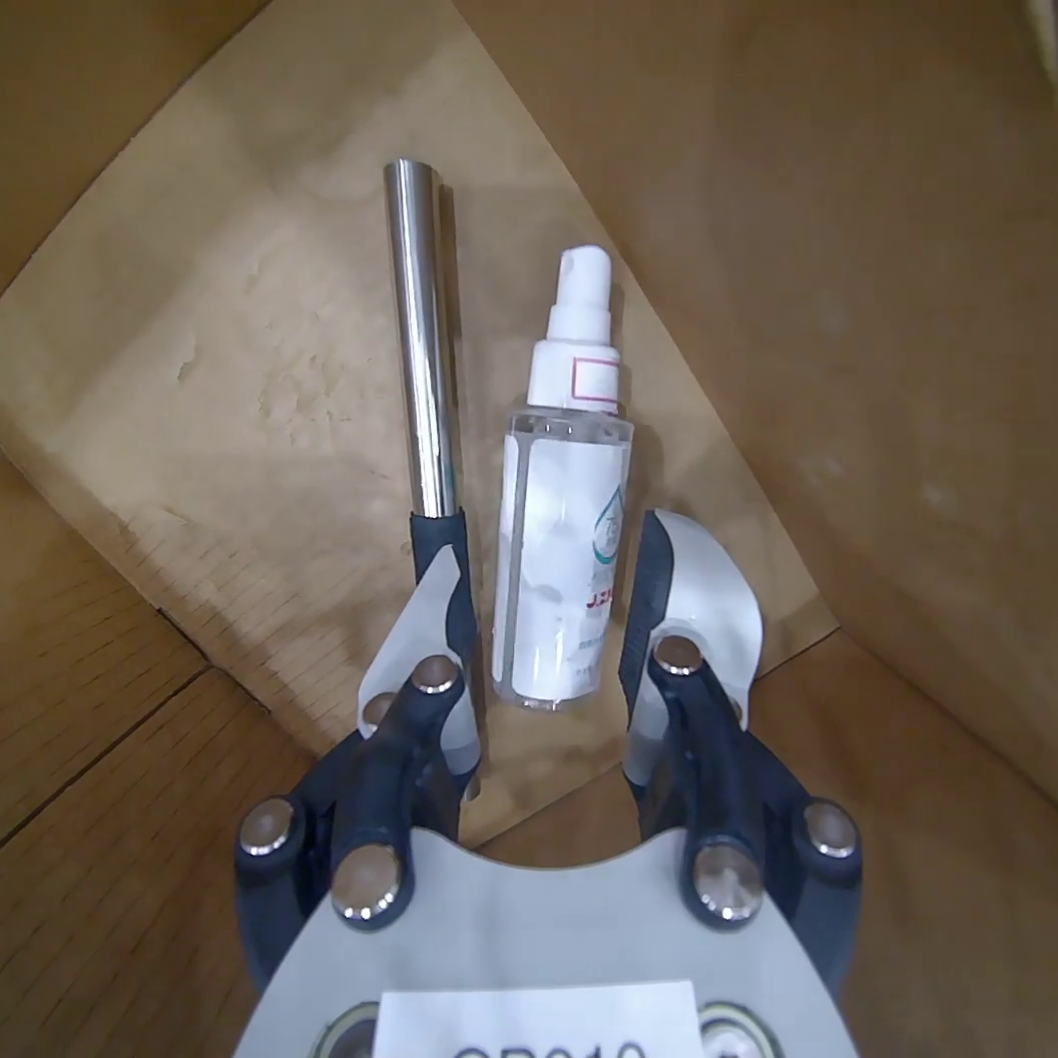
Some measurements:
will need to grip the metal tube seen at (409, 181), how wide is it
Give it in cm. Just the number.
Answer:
1.6
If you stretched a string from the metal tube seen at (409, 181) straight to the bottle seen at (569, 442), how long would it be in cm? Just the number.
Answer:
9.6
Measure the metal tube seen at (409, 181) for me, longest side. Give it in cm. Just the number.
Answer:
11.4
